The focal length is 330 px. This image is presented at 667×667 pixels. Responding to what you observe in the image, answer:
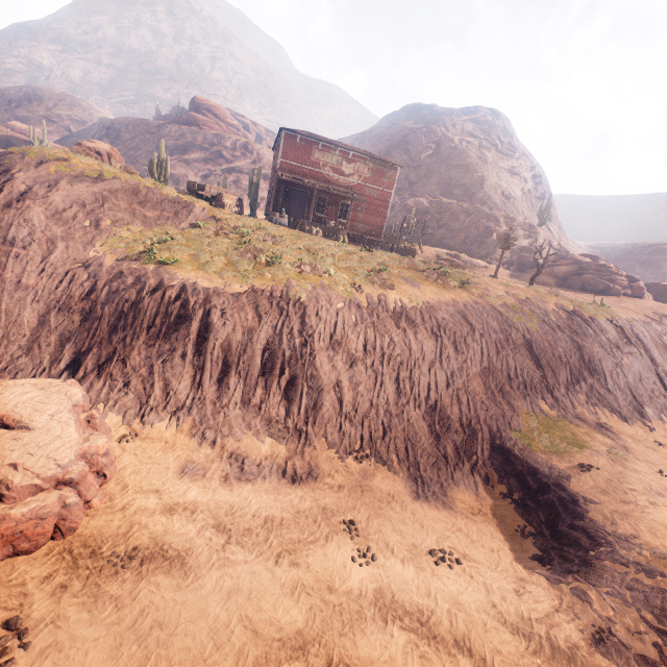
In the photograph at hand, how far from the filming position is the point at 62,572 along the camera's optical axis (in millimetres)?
6488

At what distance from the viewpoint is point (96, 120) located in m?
63.8

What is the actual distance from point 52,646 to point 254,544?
3.69m

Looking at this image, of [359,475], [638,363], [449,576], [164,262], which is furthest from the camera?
[638,363]

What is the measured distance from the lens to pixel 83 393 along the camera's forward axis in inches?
395

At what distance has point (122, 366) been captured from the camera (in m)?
11.8

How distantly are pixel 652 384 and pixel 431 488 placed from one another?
14.4 m

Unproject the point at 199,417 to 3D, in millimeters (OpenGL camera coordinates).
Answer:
(-4637, -2905, -11547)

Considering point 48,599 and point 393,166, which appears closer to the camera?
point 48,599

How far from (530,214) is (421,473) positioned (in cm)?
5868

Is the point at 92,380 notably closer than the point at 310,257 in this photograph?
Yes

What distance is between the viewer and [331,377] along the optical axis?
42.0 ft

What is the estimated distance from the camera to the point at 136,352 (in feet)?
39.3

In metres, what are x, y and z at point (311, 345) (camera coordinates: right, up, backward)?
(-0.87, -0.46, -12.94)

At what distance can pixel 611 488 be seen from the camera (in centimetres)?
1052

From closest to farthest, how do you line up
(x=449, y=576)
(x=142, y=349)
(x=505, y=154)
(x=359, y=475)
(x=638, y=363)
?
(x=449, y=576) < (x=359, y=475) < (x=142, y=349) < (x=638, y=363) < (x=505, y=154)

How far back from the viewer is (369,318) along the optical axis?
14.1m

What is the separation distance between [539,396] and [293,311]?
1122cm

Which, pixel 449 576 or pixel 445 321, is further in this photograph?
pixel 445 321

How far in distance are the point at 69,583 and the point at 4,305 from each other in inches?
432

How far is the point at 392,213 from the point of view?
4738 centimetres

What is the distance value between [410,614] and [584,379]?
1374 centimetres

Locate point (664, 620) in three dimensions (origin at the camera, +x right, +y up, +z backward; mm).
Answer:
(6891, -5979, -6945)
